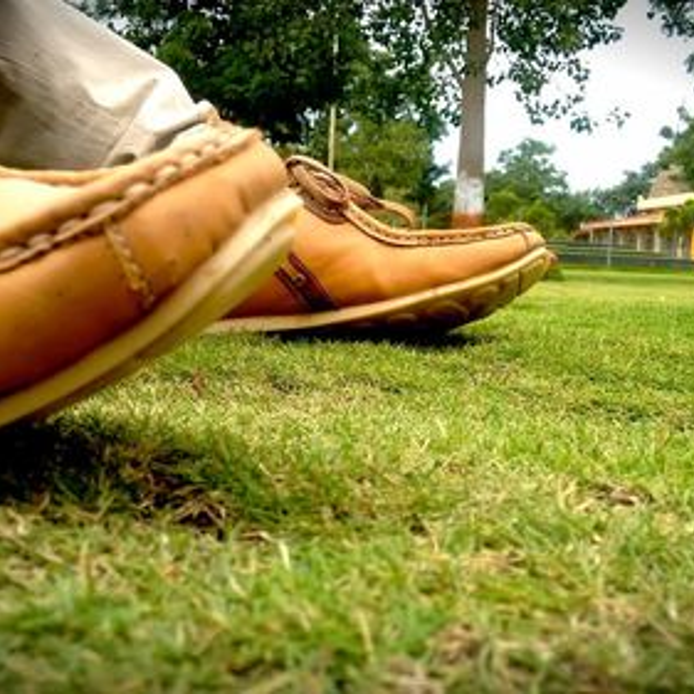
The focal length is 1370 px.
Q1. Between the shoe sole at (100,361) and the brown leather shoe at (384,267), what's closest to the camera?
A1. the shoe sole

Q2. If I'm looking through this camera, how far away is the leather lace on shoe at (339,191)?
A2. 66 centimeters

